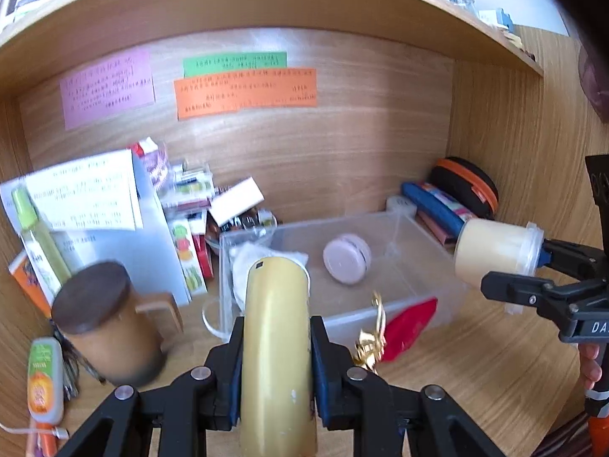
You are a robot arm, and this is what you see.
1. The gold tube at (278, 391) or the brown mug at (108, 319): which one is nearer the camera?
gold tube
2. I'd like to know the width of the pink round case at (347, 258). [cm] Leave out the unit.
6.3
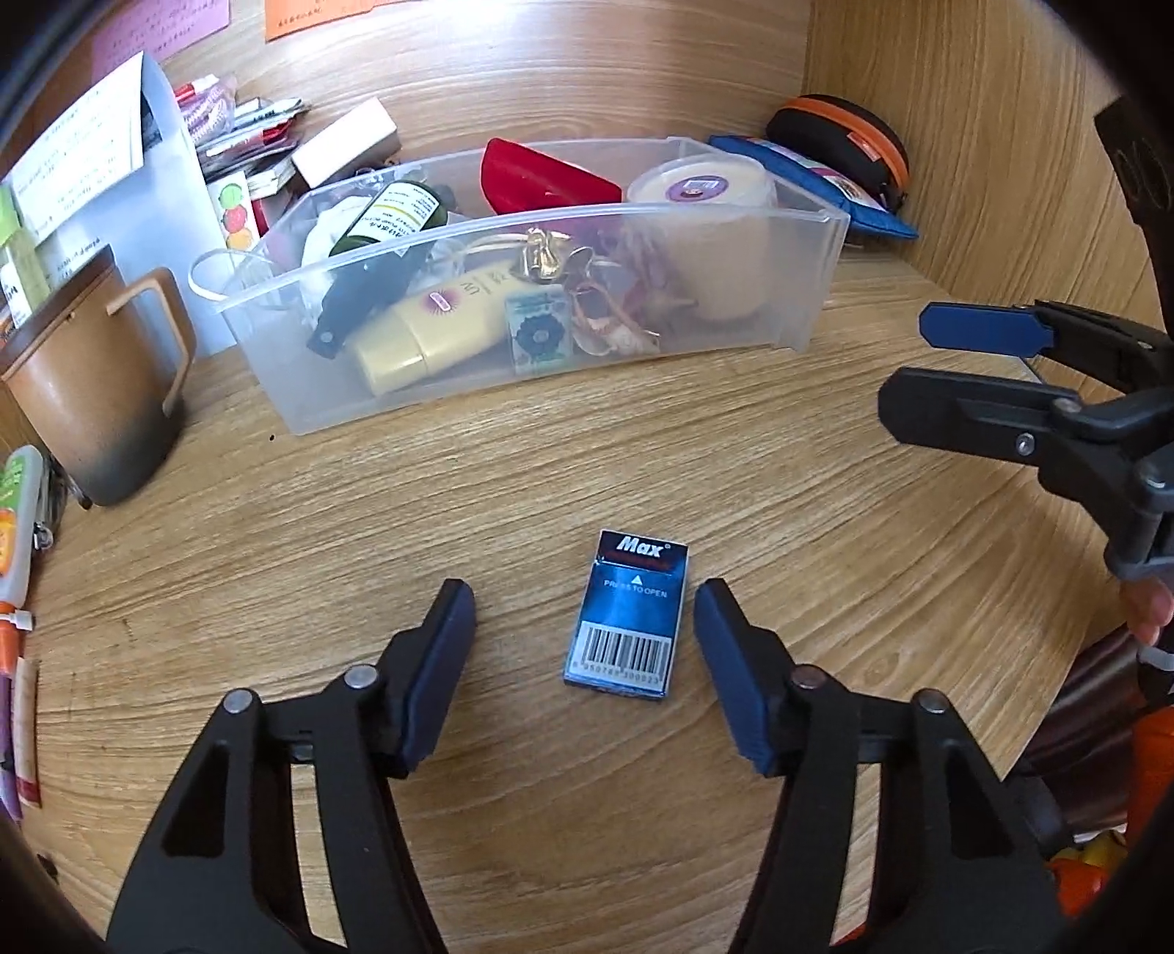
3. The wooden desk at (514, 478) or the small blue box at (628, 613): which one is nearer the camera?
small blue box
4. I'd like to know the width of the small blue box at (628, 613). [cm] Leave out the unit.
2.7
